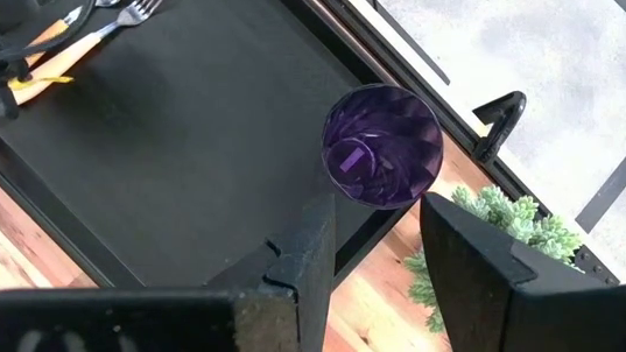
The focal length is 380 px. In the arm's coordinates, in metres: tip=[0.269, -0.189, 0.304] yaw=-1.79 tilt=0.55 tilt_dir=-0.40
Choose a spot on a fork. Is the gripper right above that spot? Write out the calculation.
Fork: pixel (48, 74)
Where the gripper would land: (325, 210)
Error right in the image ≈ -0.294 m
Error up in the image ≈ 0.138 m
Image right, in the arm's axes = (cos(yaw), sin(yaw)) = (cos(-1.79), sin(-1.79)) = (-0.217, -0.976)
Image up, in the arm's axes = (-sin(yaw), cos(yaw)) = (0.976, -0.217)
Move = error right · image right + error up · image up = -0.294 · (-0.217, -0.976) + 0.138 · (0.976, -0.217) = (0.198, 0.257) m
Target = tip + move = (0.269, -0.189) + (0.198, 0.257) = (0.467, 0.068) m
Distance to move = √(0.198² + 0.257²) = 0.324 m
Lined up (within 0.02 m)? 0.324 ≥ 0.02, so no
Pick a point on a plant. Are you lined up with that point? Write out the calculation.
Plant: pixel (544, 234)
Where the gripper would land: (325, 210)
Error right in the image ≈ 0.179 m
Error up in the image ≈ -0.020 m
Image right, in the arm's axes = (cos(yaw), sin(yaw)) = (cos(-1.79), sin(-1.79)) = (-0.217, -0.976)
Image up, in the arm's axes = (-sin(yaw), cos(yaw)) = (0.976, -0.217)
Move = error right · image right + error up · image up = 0.179 · (-0.217, -0.976) + (-0.020) · (0.976, -0.217) = (-0.058, -0.170) m
Target = tip + move = (0.269, -0.189) + (-0.058, -0.170) = (0.211, -0.359) m
Distance to move = √((-0.058)² + (-0.170)²) = 0.180 m
Lined up (within 0.02 m)? 0.180 ≥ 0.02, so no
